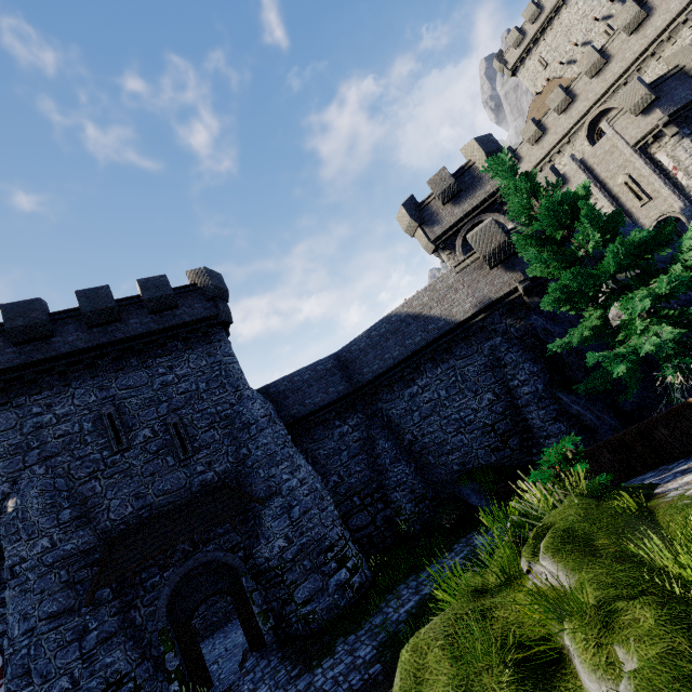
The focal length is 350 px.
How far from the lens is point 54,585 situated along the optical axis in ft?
37.7

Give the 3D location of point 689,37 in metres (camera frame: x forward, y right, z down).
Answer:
(23.92, 23.73, -21.34)

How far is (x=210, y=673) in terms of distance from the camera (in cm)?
1438

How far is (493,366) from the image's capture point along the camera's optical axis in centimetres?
1691

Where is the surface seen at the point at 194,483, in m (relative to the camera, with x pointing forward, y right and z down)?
(14.84, -6.51, 5.91)

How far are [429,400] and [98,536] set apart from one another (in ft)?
50.7

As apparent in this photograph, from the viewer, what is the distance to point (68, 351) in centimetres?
1482

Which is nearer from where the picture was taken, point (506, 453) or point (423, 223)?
point (506, 453)

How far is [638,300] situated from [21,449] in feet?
69.2

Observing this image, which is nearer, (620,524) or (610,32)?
(620,524)

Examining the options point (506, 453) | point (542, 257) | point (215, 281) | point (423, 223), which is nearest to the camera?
point (542, 257)

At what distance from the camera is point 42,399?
46.6 ft

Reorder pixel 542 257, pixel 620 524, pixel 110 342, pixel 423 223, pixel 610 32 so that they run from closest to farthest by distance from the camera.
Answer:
pixel 620 524 < pixel 542 257 < pixel 110 342 < pixel 423 223 < pixel 610 32

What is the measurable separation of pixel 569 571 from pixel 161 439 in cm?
1541

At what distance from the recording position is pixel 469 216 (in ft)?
68.1

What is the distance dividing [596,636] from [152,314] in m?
18.5

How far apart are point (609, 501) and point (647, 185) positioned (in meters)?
29.5

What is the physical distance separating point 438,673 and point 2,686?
1745cm

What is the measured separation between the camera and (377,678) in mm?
8773

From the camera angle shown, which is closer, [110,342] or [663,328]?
[663,328]

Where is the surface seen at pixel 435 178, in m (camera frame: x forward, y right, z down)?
(21.12, 5.45, -10.20)

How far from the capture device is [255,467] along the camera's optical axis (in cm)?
1560

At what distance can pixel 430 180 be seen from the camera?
69.8ft
